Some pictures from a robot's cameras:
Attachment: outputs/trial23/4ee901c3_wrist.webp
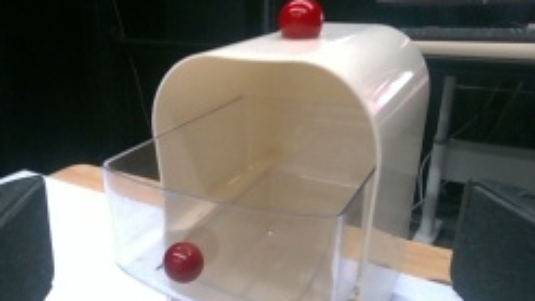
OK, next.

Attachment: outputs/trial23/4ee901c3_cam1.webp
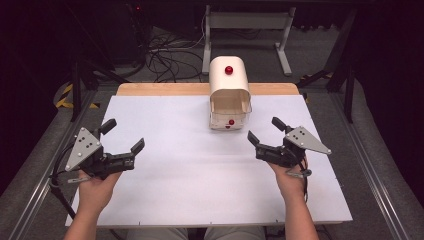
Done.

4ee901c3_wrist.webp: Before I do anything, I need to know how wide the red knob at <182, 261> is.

About 1.6 cm, judging by the image.

